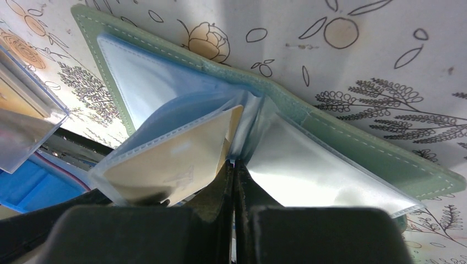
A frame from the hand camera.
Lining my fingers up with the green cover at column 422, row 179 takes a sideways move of 7.6 cm to the right.
